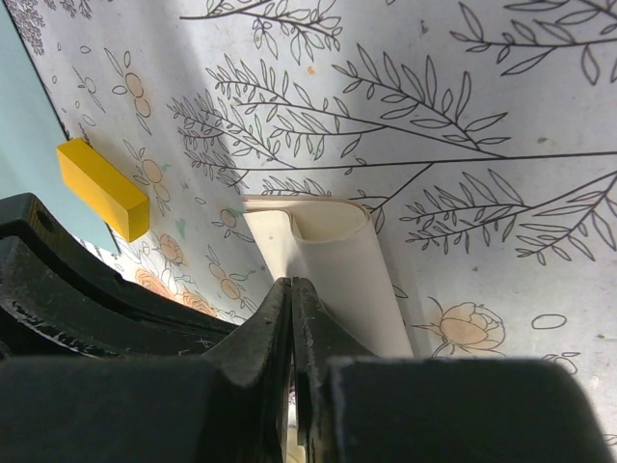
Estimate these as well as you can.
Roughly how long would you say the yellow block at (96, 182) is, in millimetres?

~55 millimetres.

